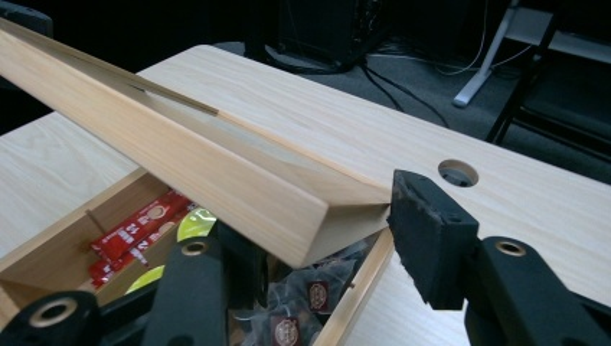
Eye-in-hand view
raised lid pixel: x=180, y=157
